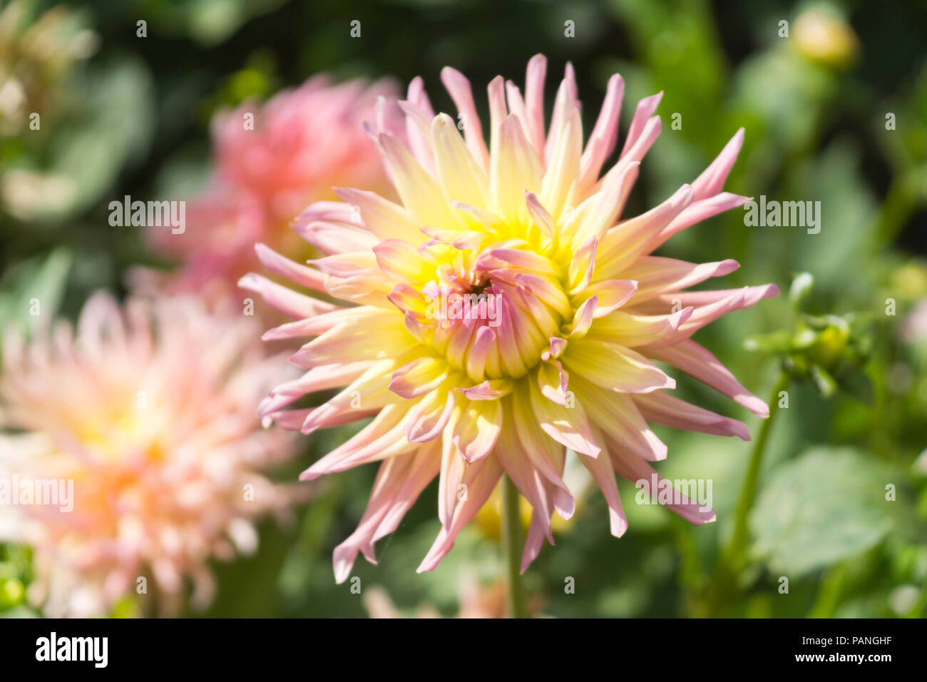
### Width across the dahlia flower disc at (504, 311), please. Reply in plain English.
The estimated width of the dahlia flower disc at (504, 311) is 0.15 metres.

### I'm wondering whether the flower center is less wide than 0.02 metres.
no

